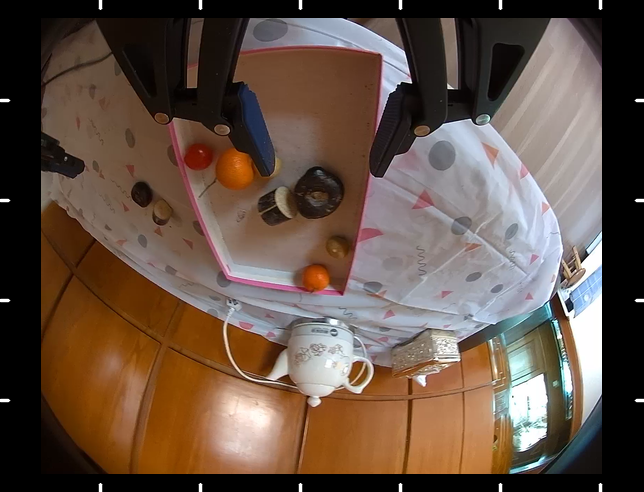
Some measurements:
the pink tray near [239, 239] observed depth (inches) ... 11.4
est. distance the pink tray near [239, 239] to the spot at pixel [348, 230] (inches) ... 6.0
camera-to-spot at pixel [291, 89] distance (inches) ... 6.0
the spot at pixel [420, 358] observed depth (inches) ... 16.8
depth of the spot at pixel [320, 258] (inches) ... 11.5
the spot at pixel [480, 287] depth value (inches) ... 12.7
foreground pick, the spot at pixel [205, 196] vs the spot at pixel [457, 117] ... spot at pixel [457, 117]
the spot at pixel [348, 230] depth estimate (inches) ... 9.9
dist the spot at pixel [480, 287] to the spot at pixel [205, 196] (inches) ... 18.9
